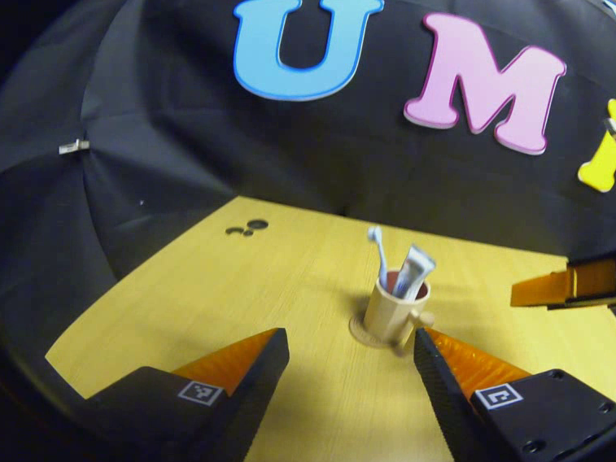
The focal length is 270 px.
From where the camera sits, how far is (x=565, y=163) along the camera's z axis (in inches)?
14.78

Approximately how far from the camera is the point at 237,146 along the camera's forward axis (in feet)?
2.001

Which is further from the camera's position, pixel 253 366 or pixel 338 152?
pixel 338 152

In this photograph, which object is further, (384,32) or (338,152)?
(338,152)

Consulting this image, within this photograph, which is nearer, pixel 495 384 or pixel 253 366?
pixel 495 384

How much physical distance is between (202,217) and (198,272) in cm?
30.7

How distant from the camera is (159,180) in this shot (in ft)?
2.047

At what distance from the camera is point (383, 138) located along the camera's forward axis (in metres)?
0.510

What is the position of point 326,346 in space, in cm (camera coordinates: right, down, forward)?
(2.0, 18.8, 34.2)

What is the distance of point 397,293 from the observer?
0.300 m

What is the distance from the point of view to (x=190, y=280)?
1.428ft

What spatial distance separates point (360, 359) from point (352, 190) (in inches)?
17.21

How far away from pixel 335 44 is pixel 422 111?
0.797 ft

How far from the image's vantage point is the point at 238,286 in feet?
1.445

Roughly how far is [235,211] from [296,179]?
19.0 cm

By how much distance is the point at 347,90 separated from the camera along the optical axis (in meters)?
0.458

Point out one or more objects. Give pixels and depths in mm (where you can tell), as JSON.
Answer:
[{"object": "toothbrush", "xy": [376, 237]}, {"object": "cup", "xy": [390, 313], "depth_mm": 311}, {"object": "toothpaste", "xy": [412, 272], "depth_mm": 276}, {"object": "round coaster", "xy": [360, 335], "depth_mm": 359}, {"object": "counter", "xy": [291, 424]}]

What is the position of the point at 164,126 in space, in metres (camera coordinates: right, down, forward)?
(-0.394, -0.299, 0.564)
